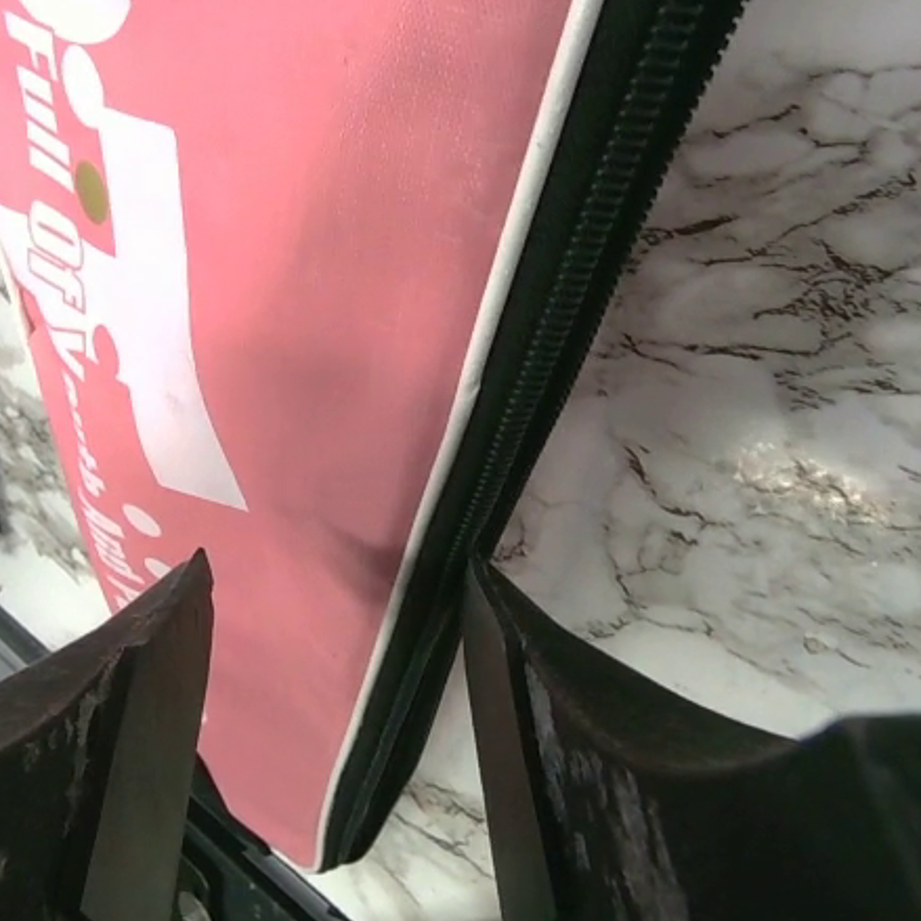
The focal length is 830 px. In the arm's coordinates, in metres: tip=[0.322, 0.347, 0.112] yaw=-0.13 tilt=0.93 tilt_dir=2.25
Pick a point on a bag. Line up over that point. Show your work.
Bag: at (313, 212)
Where the gripper would land: (377, 561)
Offset right in the picture ≈ 0.006 m, ignoring height (the point only appears left of the landing spot because of the viewpoint)
Offset up in the picture ≈ 0.062 m
Picture right, in the arm's axes = (cos(yaw), sin(yaw)) = (cos(-0.13), sin(-0.13)) = (0.992, -0.130)
Picture up, in the arm's axes = (-sin(yaw), cos(yaw)) = (0.130, 0.992)
Move = offset right × picture right + offset up × picture up = 0.006 × (0.992, -0.130) + 0.062 × (0.130, 0.992) = (0.014, 0.061) m
New position = tip + move = (0.322, 0.347) + (0.014, 0.061) = (0.336, 0.408) m
Distance to move = √(0.014² + 0.061²) = 0.063 m
Lined up to begin with (within 0.02 m)? 0.063 ≥ 0.02, so no
